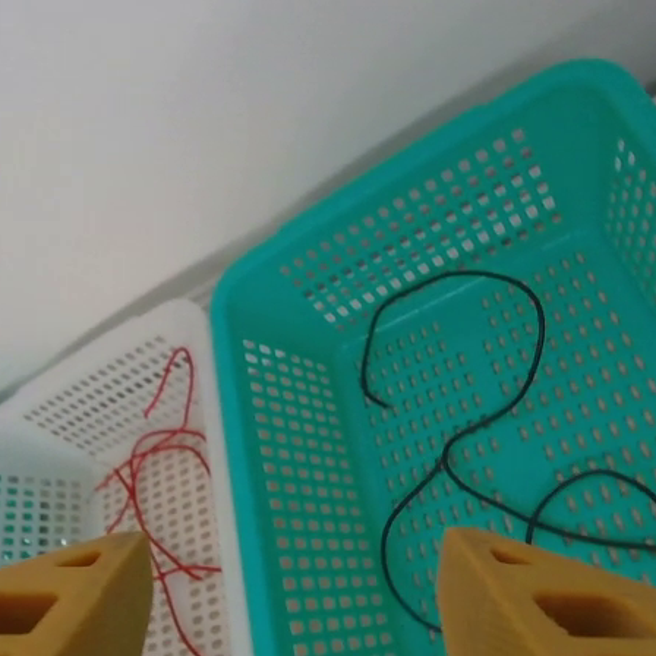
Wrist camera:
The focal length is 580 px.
Say the depth of the teal basket at (563, 186). Answer in centimetres. A rough figure will do. About 34 centimetres
Please state the horizontal and vertical adjustment that aligns the gripper's axis with the teal basket at (563, 186). Answer in centimetres. A rough figure will do. Right by 16 centimetres, up by 1 centimetre
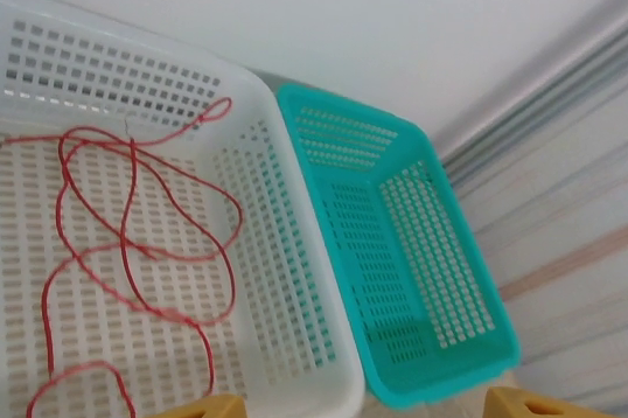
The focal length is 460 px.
Say the depth of the white basket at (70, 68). Answer in centimetres. A rough figure will do. About 37 centimetres
Please state the horizontal and vertical adjustment that aligns the gripper's axis with the white basket. Answer in centimetres. A rough figure will do. Left by 24 centimetres, up by 4 centimetres
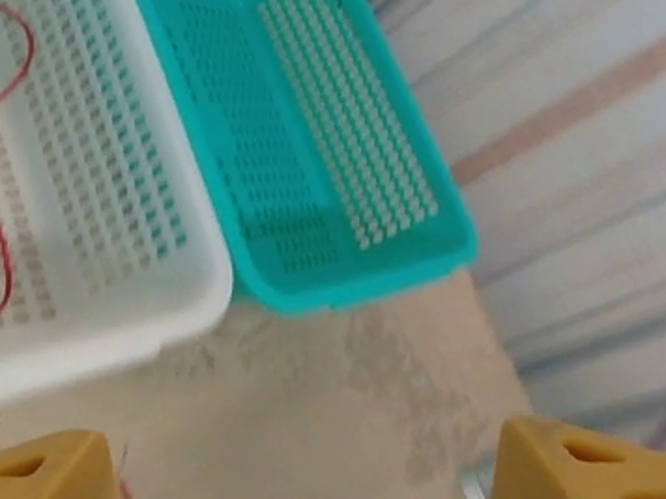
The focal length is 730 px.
Say the depth of the white basket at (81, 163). Answer in centimetres. A rough figure will do. About 43 centimetres
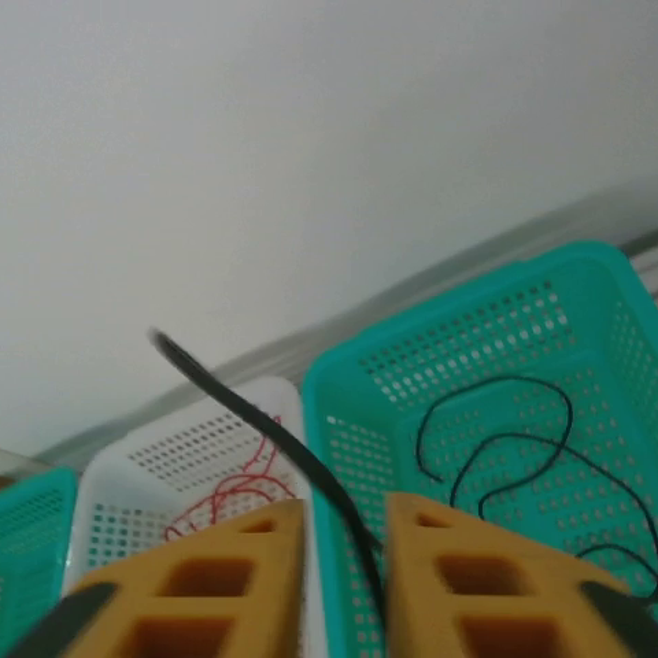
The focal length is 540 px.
Say the depth of the teal basket at (570, 318). Answer in centimetres. A rough figure will do. About 43 centimetres
